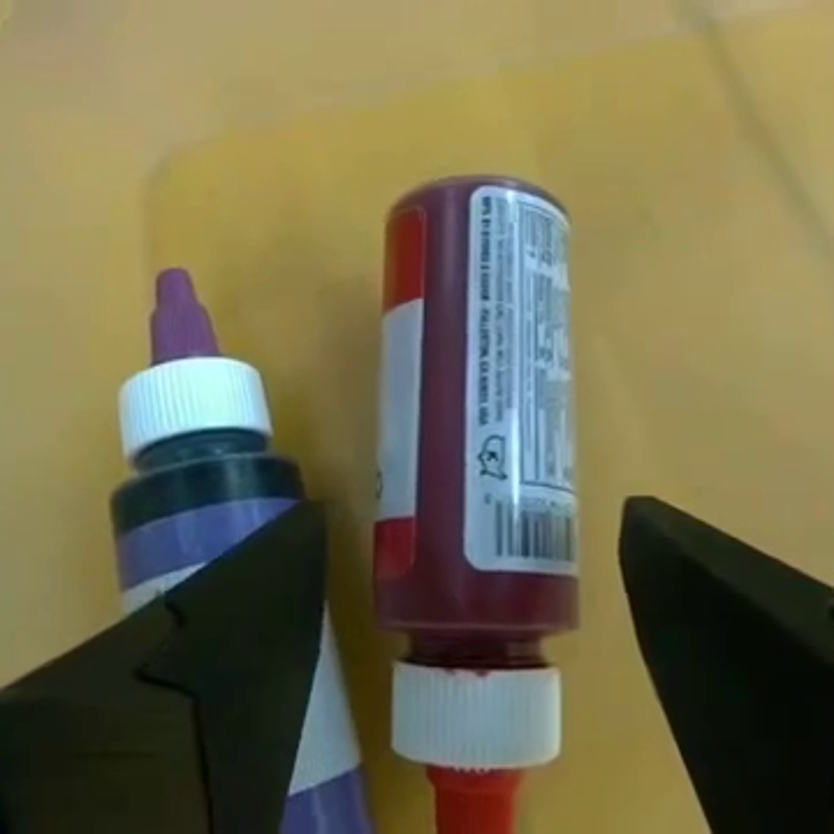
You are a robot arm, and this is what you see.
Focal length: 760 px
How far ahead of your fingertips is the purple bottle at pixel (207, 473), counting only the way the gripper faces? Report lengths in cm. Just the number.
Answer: 2.3
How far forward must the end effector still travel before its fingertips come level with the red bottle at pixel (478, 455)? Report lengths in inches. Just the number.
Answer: 0.5
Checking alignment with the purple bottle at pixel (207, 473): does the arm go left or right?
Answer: left
